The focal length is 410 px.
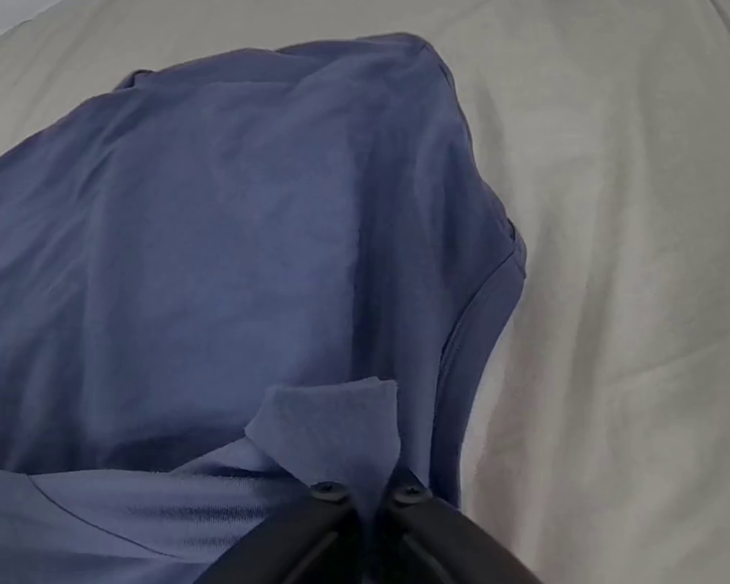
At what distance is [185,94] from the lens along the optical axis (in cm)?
21.9

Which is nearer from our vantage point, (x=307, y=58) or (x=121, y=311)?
(x=121, y=311)

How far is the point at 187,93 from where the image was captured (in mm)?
219

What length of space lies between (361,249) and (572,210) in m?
0.101

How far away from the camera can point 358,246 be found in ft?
0.557

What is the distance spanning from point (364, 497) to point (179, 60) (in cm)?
33.2

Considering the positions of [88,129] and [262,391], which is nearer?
[262,391]

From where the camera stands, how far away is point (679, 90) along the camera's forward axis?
8.13 inches

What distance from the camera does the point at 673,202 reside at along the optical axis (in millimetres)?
172

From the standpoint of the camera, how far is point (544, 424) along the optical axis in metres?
0.139

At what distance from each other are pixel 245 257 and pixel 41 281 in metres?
0.130

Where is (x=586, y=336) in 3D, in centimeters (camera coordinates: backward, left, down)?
(-15.1, -9.0, 1.8)

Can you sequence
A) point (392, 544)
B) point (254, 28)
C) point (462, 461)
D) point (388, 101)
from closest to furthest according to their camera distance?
point (392, 544), point (462, 461), point (388, 101), point (254, 28)

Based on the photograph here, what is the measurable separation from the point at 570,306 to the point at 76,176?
28.2 cm

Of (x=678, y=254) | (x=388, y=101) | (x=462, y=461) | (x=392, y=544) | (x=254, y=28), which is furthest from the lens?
(x=254, y=28)

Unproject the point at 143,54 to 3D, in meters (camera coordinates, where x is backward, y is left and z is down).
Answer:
(-0.293, 0.199, -0.213)

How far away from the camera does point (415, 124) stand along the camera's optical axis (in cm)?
18.7

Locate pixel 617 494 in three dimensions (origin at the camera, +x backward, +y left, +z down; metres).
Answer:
(-0.125, -0.097, 0.077)

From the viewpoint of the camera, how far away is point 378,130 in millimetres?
190

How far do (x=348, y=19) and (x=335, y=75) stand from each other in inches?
4.40

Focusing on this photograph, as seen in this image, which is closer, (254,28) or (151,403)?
(151,403)

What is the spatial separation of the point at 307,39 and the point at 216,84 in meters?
0.089

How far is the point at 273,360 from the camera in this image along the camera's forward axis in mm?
156
